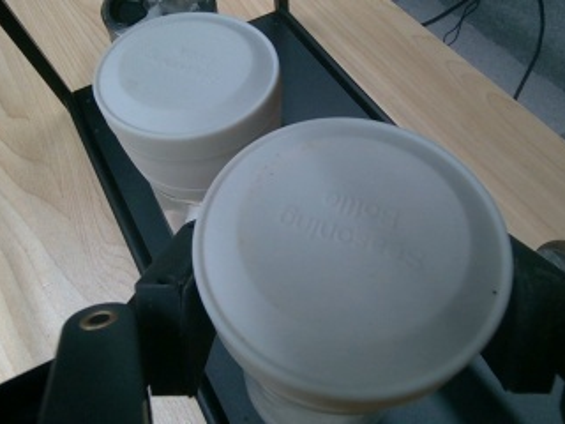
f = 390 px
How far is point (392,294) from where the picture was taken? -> 6.5 cm.
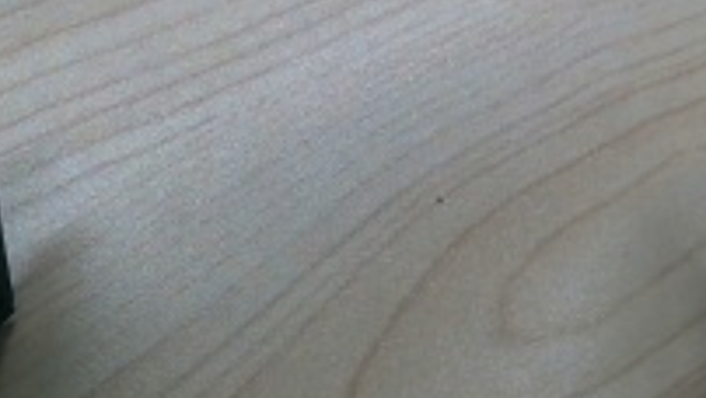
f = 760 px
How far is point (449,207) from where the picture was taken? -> 12.3 cm.
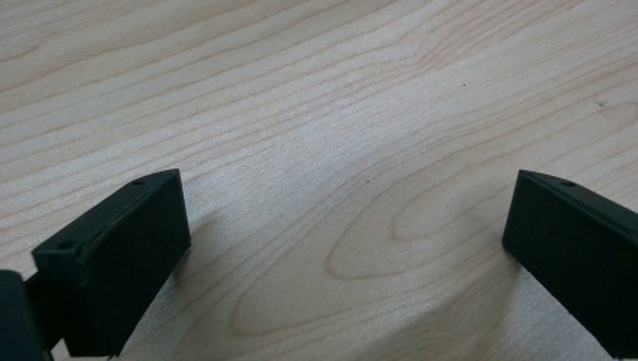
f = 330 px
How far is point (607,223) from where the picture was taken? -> 6.4 cm.
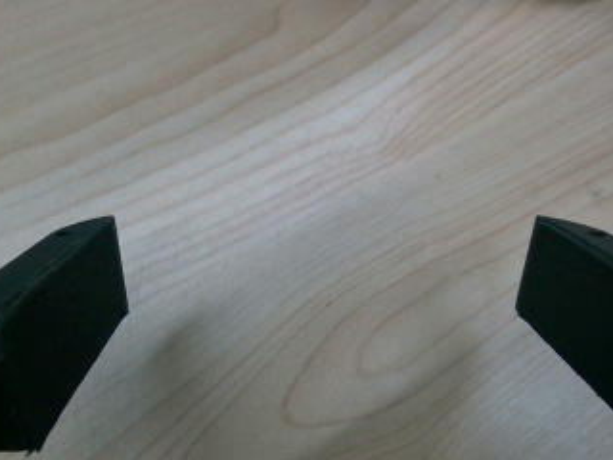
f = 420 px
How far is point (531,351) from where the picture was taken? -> 13.0 cm.
